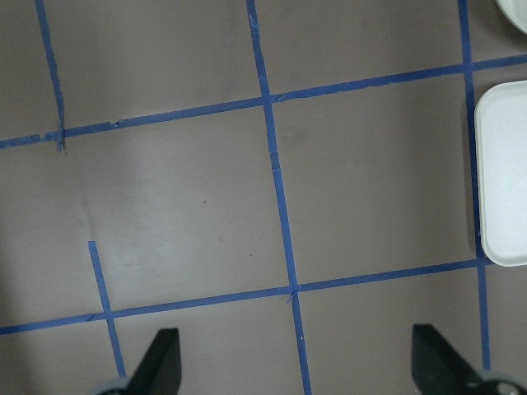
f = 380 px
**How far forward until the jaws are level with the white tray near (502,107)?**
Approximately 303 mm

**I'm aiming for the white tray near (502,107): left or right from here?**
Right

